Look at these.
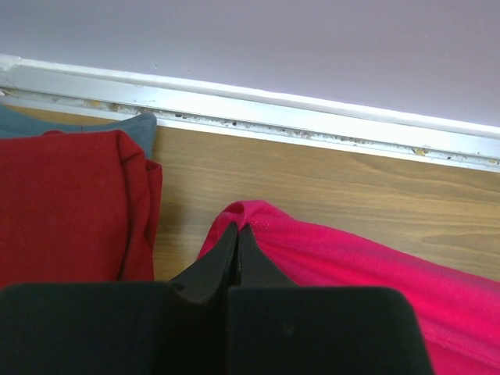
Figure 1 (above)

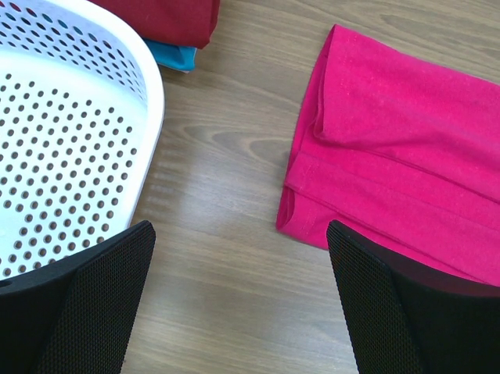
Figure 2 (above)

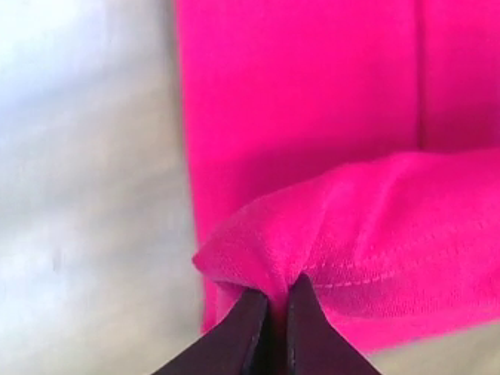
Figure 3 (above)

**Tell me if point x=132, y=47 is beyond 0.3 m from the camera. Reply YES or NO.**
NO

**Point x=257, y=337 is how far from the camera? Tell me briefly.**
Looking through the camera, point x=257, y=337 is about 0.099 m away.

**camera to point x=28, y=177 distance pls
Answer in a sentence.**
By my estimate, point x=28, y=177 is 0.218 m from the camera.

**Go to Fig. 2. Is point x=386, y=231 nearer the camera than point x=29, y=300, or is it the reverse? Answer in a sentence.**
For point x=386, y=231 versus point x=29, y=300, closer to the camera is point x=29, y=300.

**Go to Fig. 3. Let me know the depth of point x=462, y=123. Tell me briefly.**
In camera coordinates, point x=462, y=123 has a depth of 0.233 m.

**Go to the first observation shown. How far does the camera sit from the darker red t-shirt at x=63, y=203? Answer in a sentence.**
The darker red t-shirt at x=63, y=203 sits 0.154 m from the camera.

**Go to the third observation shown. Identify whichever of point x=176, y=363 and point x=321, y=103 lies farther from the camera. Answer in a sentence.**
Of point x=176, y=363 and point x=321, y=103, the one sitting further away is point x=321, y=103.

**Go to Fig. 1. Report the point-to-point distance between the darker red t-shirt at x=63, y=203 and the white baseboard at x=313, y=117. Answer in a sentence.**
As the crow flies, the darker red t-shirt at x=63, y=203 to the white baseboard at x=313, y=117 is 0.222 m.

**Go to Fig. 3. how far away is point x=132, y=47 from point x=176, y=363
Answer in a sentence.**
Measured point to point, point x=176, y=363 and point x=132, y=47 are 0.146 m apart.

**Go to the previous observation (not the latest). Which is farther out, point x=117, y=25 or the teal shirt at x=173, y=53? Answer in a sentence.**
Of point x=117, y=25 and the teal shirt at x=173, y=53, the one with the larger depth is the teal shirt at x=173, y=53.

